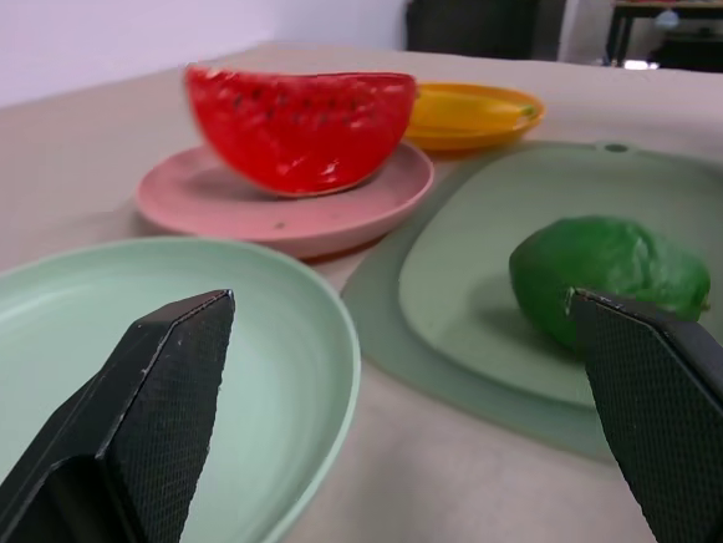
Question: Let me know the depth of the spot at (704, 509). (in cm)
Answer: 6.3

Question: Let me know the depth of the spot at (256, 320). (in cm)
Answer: 20.9

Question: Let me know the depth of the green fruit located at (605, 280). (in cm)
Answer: 16.2

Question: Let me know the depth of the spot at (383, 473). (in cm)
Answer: 15.3

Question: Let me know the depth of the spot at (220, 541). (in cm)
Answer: 13.1

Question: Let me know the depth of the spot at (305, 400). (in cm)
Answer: 17.1

